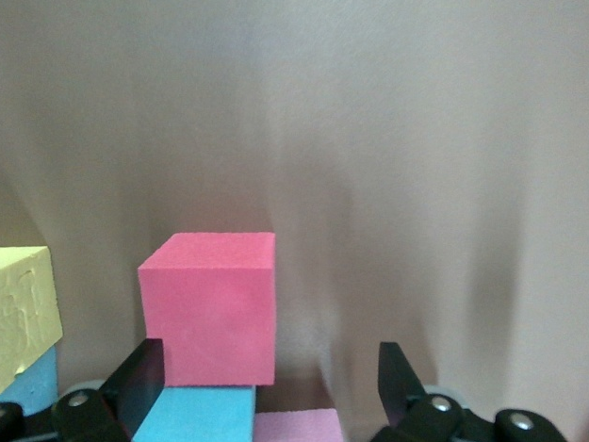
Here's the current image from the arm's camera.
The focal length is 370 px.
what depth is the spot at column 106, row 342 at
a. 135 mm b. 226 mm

b

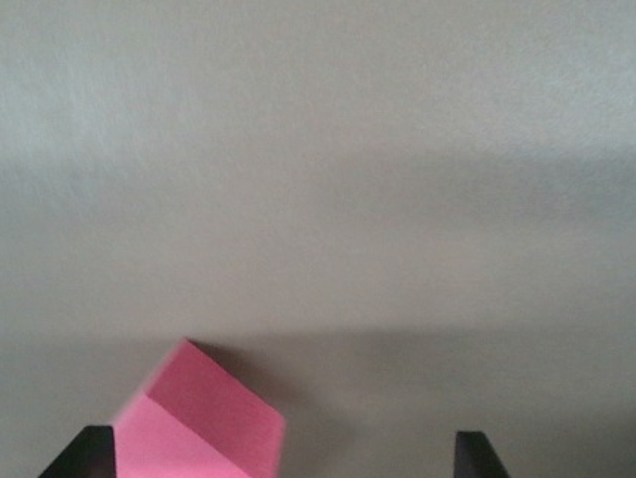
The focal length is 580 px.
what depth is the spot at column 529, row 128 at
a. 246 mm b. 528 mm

a

